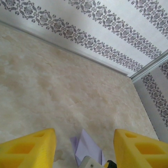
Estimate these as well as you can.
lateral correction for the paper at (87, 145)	right
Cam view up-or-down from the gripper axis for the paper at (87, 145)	down
